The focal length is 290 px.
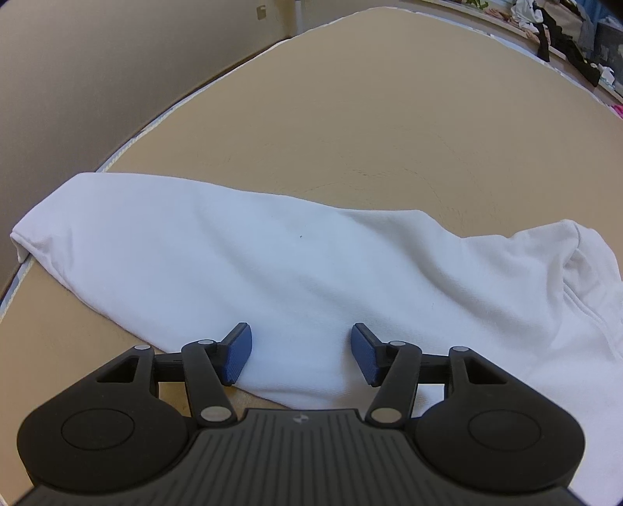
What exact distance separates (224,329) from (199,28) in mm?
1537

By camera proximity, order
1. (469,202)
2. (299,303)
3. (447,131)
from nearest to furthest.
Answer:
(299,303), (469,202), (447,131)

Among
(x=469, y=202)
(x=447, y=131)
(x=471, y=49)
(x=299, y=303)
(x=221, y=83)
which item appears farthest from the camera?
(x=471, y=49)

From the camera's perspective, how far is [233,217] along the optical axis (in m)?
0.188

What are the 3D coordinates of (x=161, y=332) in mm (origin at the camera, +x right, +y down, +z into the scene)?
(-83, 42, 147)

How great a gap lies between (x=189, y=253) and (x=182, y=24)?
1417 mm

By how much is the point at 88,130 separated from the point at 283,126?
1.164m

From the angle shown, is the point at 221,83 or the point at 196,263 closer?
the point at 196,263

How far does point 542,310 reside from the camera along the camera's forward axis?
0.145m

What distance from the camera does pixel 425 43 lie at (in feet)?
1.503

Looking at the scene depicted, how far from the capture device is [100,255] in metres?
0.175

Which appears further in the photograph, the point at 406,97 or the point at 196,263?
the point at 406,97

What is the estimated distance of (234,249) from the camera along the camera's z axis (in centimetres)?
17.5

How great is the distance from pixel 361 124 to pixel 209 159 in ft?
0.468

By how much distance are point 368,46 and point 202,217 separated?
0.448m

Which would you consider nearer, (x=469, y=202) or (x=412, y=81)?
(x=469, y=202)

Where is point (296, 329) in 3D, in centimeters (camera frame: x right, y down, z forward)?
(-0.5, 3.7, 14.9)

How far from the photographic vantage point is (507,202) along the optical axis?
199 millimetres

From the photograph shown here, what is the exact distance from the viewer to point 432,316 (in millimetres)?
151

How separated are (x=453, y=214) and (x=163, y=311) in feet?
0.671

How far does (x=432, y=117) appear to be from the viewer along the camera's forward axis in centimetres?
26.4

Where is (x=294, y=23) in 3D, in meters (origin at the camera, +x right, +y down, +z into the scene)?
(-0.070, -1.472, 1.366)

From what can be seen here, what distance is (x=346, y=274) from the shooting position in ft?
0.539
